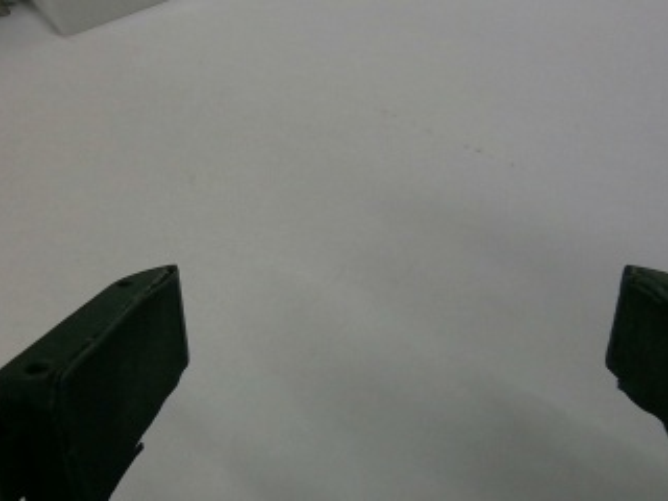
[INFO] 3D dist the spot at x=341, y=270 to the spot at x=314, y=155 (inches): 2.4
[INFO] the plain counter at x=383, y=157 depth estimate (inches): 7.3
[INFO] camera depth of the spot at x=341, y=270 (inches): 6.1
[INFO] the spot at x=472, y=234 depth value (inches): 6.2
